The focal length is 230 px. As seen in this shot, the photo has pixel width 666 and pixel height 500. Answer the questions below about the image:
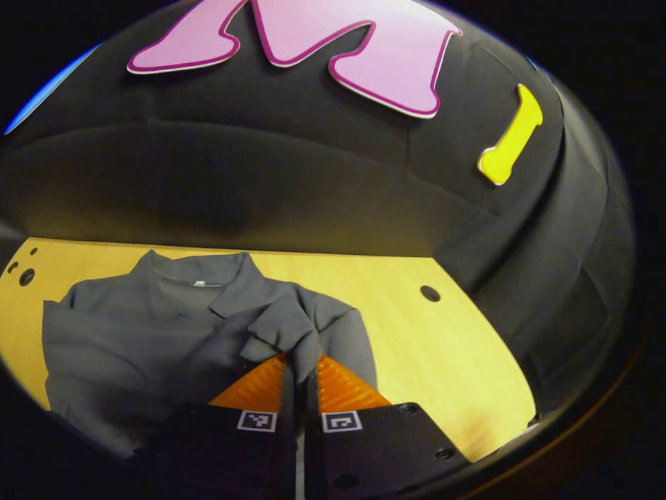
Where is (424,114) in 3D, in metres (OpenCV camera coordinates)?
(0.131, -0.203, 0.225)

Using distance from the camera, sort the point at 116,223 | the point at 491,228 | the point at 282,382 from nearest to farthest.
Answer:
1. the point at 282,382
2. the point at 116,223
3. the point at 491,228

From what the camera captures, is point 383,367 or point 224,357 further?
point 383,367

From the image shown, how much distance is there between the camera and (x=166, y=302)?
239 millimetres

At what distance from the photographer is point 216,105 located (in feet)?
0.521

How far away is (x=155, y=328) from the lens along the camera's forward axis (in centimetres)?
19.7

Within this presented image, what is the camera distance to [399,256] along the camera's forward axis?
550 mm

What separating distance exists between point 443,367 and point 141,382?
431 mm

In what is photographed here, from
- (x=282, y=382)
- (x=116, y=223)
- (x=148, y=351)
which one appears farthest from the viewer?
(x=116, y=223)

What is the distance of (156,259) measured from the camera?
27.1 centimetres

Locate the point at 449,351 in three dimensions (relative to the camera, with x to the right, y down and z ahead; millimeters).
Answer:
(221, 204, 328)

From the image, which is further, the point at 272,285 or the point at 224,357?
the point at 272,285

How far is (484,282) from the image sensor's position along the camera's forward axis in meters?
0.652

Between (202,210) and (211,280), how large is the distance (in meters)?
0.124

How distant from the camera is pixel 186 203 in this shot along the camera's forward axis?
25.1 centimetres

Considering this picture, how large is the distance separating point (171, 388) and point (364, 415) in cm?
21.6

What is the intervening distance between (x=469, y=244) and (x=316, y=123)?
57.8 cm

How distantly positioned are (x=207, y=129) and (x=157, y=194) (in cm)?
12.5

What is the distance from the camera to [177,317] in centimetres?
23.3

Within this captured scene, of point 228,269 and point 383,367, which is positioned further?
point 228,269

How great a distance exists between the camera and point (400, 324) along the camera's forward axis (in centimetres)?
36.0

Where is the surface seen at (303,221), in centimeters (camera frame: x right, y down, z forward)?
(-4.6, -5.1, 34.8)

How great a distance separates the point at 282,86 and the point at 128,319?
0.369m
